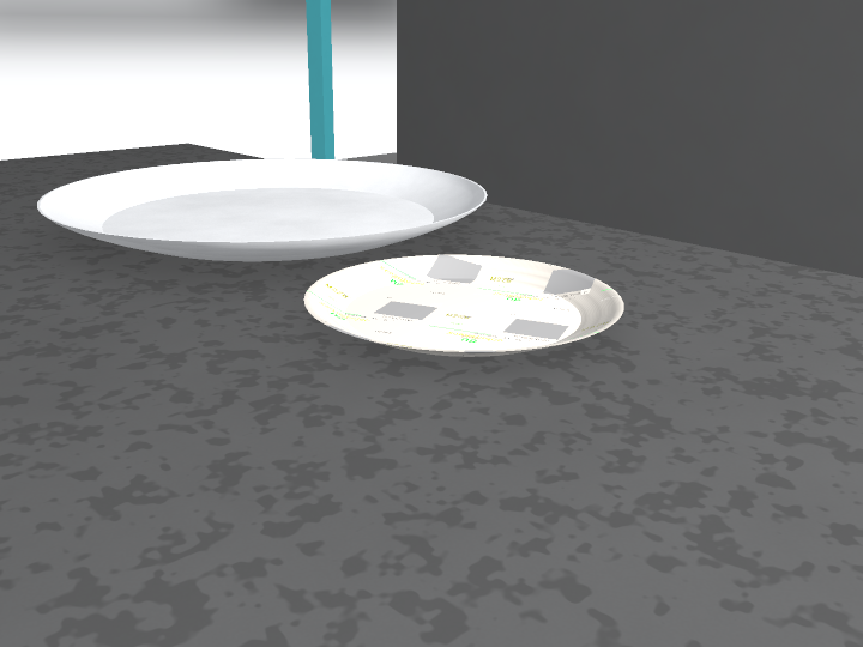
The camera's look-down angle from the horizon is 19 deg.
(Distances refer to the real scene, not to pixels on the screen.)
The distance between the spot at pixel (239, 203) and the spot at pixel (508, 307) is 26.9 cm.
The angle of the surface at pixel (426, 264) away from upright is 63 deg.
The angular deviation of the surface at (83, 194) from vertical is 61 deg.
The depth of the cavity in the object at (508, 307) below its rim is 0.8 cm.
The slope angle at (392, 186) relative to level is 24 deg.
